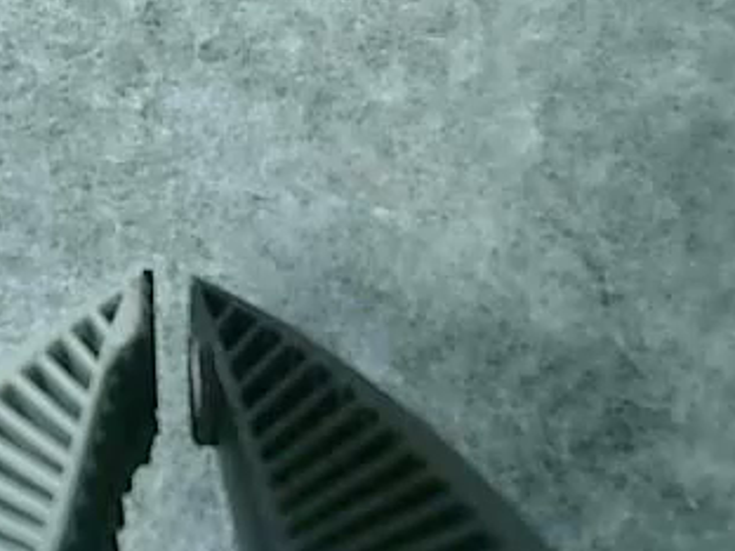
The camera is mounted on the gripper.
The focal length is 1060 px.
Along the camera's viewing axis, the point at column 109, row 394 is 110 mm out.
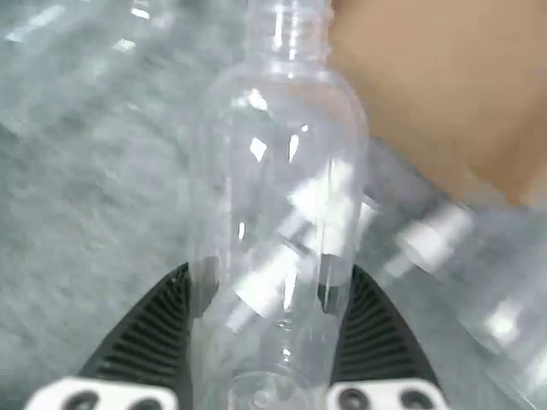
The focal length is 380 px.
Along the camera's viewing axis, the point at column 114, row 309 is 215 mm out.
